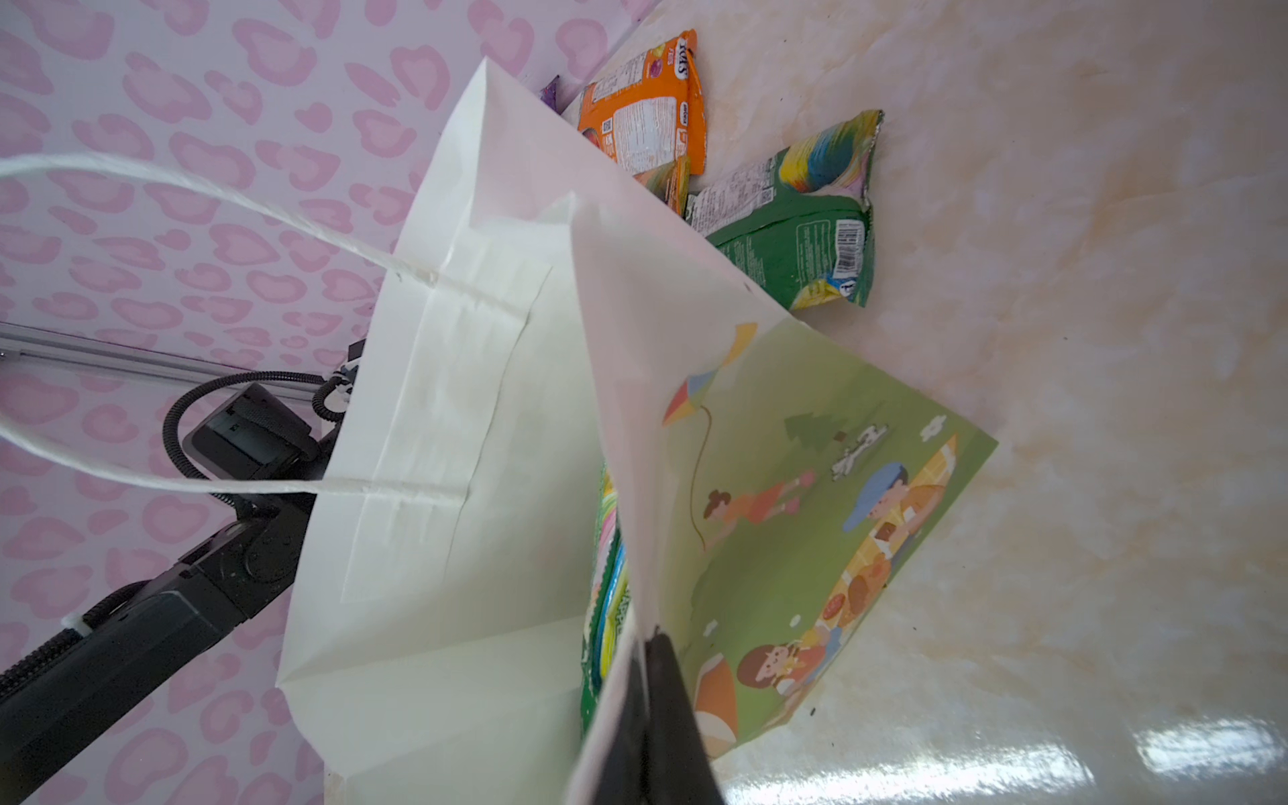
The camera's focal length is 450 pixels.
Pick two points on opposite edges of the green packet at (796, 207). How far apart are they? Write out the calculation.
True size ≈ 14.3 cm
Edges: (688, 200), (871, 212)
Size in the image = √((871 - 688)² + (212 - 200)²) = 183 px
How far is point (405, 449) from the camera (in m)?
0.191
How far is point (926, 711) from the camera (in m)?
0.256
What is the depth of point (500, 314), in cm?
17.4
